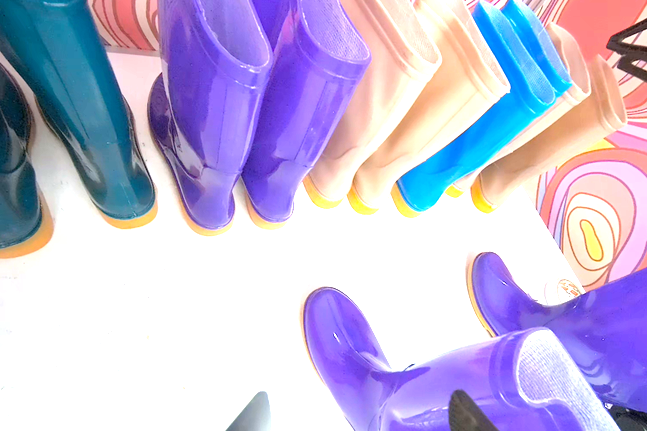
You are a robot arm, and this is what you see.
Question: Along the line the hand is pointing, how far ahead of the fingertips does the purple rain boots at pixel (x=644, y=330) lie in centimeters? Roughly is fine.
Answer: ~19 centimeters

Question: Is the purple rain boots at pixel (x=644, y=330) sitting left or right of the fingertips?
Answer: right

